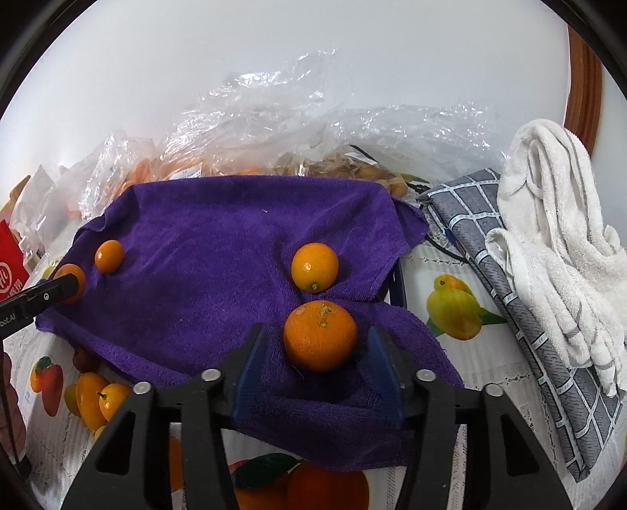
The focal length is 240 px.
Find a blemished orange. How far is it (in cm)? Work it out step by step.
Location: (318, 332)
Edge pixels: (283, 336), (357, 336)
Span in pixels = 357 - 283 = 74 px
Real span ≈ 3.9 cm
Depth = focal length × real span / span in pixels = 240 × 3.9 / 74 = 12.6 cm
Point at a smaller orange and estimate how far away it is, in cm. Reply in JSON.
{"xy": [109, 255], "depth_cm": 16.9}
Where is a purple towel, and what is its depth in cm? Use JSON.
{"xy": [212, 246], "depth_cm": 20.5}
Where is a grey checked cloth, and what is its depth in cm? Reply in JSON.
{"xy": [462, 208], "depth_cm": 19.7}
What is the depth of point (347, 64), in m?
0.195
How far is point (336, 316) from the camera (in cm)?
12.5
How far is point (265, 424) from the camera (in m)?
0.090
